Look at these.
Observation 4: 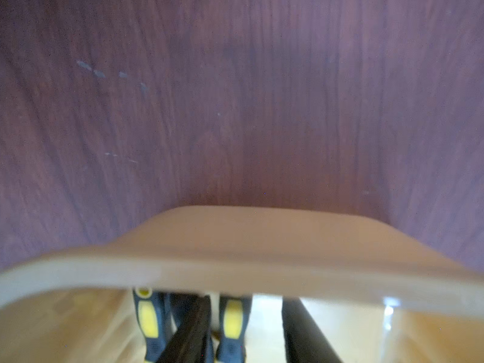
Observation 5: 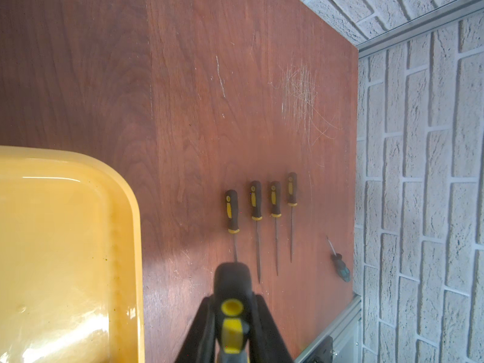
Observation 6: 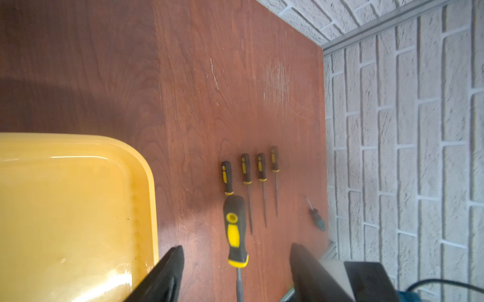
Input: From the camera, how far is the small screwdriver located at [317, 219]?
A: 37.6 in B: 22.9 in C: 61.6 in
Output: B
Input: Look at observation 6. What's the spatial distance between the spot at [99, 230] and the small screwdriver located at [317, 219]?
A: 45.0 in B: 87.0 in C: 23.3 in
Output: C
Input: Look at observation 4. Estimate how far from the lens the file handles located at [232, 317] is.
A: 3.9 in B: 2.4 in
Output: A
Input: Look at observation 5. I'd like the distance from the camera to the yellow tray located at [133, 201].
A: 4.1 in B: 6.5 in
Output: B
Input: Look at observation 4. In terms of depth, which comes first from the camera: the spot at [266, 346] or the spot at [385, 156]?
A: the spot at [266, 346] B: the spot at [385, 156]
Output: B
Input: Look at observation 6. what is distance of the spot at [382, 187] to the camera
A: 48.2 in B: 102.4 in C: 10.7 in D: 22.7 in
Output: D
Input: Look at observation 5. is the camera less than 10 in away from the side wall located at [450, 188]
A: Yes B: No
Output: B
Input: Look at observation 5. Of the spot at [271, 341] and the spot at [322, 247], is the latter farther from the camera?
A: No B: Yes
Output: B
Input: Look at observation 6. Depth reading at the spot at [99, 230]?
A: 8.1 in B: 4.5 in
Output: A
